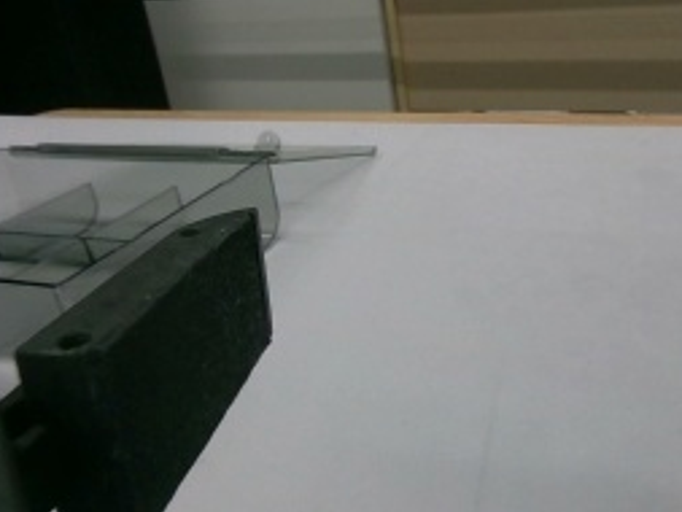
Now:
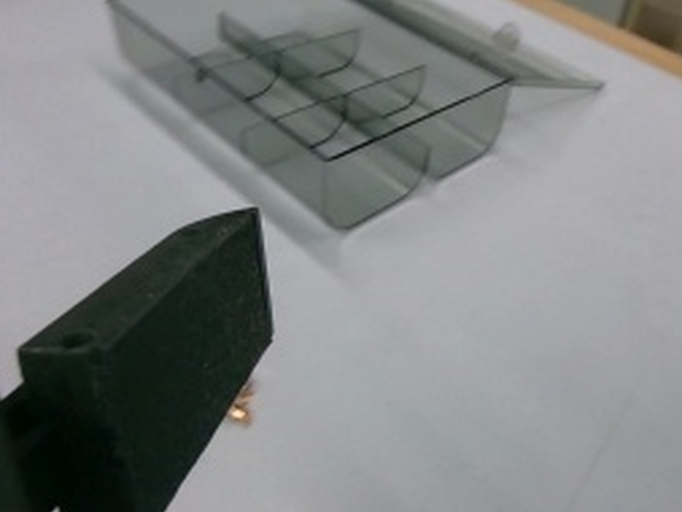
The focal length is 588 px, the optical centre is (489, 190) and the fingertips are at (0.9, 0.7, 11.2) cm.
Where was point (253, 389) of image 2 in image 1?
out of view
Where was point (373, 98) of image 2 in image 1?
[122, 232]
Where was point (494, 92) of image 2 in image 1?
[252, 170]
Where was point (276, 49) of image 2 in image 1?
out of view
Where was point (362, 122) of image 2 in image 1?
[112, 254]
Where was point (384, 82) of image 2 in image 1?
[131, 214]
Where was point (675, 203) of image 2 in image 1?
[480, 209]
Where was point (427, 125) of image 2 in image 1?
[182, 218]
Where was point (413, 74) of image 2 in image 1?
[164, 198]
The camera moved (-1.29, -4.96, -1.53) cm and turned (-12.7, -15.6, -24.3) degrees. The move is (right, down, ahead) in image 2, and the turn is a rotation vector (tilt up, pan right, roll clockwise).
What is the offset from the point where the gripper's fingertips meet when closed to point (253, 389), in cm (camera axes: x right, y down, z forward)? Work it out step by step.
In image 1: out of view, so can't triangulate
Depth by eye ≈ 19.5 cm
Right of the camera = (x − centre x) × depth / focal length = (253 − 489) × 19.5 / 588 = -7.8 cm
Down from the camera = (y − centre y) × depth / focal length = (389 − 190) × 19.5 / 588 = 6.6 cm
Offset = (right, down, depth) − fingertips = (-7.8, 6.6, 19.5) − (0.9, 0.7, 11.2) = (-8.7, 5.9, 8.3) cm
Would closing now pinch that exact spot? no
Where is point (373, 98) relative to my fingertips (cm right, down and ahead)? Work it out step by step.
In image 1: (122, 232)
Lens distortion: small
With the camera's turn undone = (122, 232) rotated by (12.7, 15.6, 24.3) degrees = (344, -4)
Shift in y = -4 − 98 = -102 px
Pixels from centre = -4 − 190 = -194 px
Depth = (focal length × move down − pixels from centre × move ahead) / shift = (588 × (-4.96) − (-194) × (-1.53)) / (-102) = (-2916.48 − 296.82) / (-102) = -3213.3 / (-102) = 31.5 cm
Right of the camera = (x − centre x) × depth / focal length = (373 − 489) × 31.5 / 588 = -6.2 cm
Down from the camera = (y − centre y) × depth / focal length = (98 − 190) × 31.5 / 588 = -4.9 cm
Offset = (right, down, depth) − fingertips = (-6.2, -4.9, 31.5) − (0.9, 0.7, 11.2) = (-7.1, -5.6, 20.3) cm
Would closing now pinch that exact spot? no
